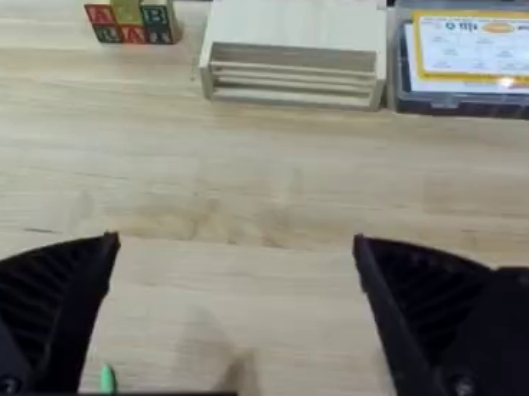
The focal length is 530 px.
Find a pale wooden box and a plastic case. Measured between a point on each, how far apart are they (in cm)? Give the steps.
Pale wooden box: at (293, 45), depth ≈ 53.4 cm
Plastic case: at (492, 98), depth ≈ 51.4 cm
Offset in the image plane ≈ 20.0 cm
Depth offset = 53.4 − 51.4 = 2.0 cm
Straight-line distance = √(offset in the image plane² + depth offset²) = √(20.0² + 2.0²) = 20.1 cm
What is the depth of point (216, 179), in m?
0.53
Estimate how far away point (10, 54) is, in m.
0.62
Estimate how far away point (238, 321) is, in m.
0.46
